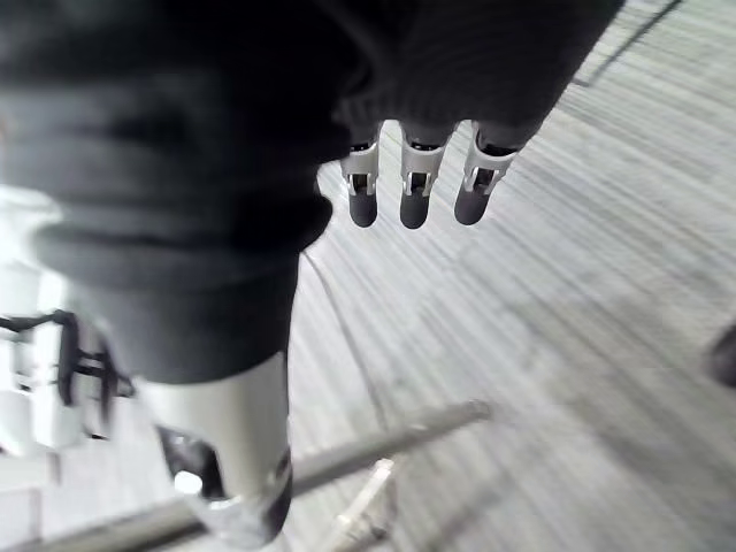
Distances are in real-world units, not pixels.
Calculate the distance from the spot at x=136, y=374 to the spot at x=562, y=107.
72.1 centimetres.
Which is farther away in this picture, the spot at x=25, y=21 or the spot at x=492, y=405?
The spot at x=492, y=405.
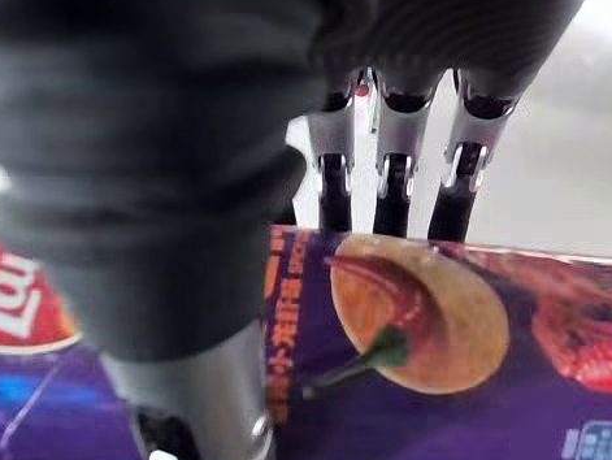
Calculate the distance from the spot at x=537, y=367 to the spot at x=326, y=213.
9.1 centimetres.
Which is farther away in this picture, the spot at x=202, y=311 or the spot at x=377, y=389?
The spot at x=377, y=389.
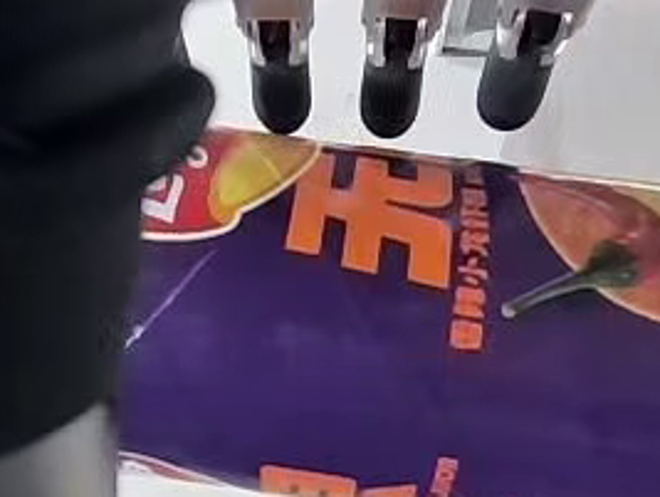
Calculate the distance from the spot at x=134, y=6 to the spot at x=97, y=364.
3.2 centimetres.
